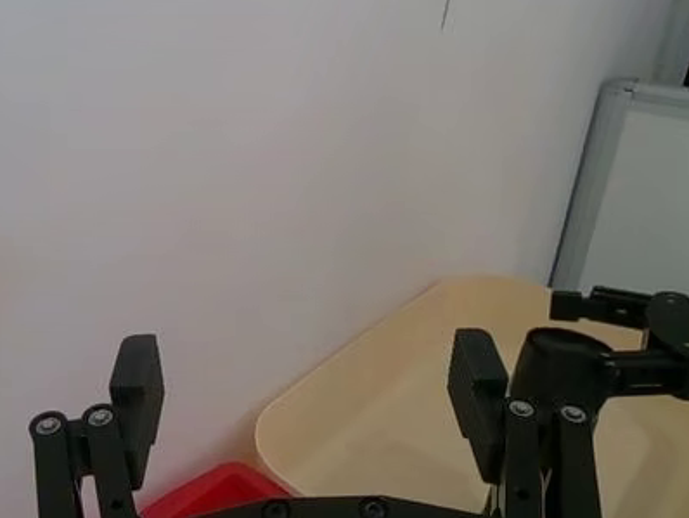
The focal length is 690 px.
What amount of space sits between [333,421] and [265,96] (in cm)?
25.5

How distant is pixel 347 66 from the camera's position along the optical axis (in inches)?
16.77

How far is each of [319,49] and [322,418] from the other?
25.9 centimetres

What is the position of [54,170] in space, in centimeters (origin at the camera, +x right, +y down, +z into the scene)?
(-12.2, -3.7, 28.0)

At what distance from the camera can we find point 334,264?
0.482m

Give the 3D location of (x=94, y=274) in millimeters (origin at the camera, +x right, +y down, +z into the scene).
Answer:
(-117, 7, 312)

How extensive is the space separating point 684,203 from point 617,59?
19.3 centimetres

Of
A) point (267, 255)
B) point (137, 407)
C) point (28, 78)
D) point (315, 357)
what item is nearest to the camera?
point (137, 407)

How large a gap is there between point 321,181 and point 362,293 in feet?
0.394

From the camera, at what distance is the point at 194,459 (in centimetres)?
41.4

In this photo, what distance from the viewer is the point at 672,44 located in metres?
1.021

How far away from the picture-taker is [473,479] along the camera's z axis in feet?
1.681

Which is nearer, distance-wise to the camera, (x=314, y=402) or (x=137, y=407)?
(x=137, y=407)

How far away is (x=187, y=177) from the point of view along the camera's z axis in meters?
0.344

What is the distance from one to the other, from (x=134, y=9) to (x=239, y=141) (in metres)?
0.094

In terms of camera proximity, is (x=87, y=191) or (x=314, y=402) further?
(x=314, y=402)

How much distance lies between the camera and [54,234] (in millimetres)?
288

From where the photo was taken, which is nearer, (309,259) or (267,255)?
(267,255)

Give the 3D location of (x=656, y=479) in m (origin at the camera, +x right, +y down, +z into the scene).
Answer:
(0.241, 0.171, 0.538)

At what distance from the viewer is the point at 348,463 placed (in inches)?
20.07

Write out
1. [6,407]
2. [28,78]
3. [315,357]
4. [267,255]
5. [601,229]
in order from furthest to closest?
[601,229], [315,357], [267,255], [6,407], [28,78]

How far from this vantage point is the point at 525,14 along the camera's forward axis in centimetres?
61.3

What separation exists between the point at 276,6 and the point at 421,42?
156 millimetres
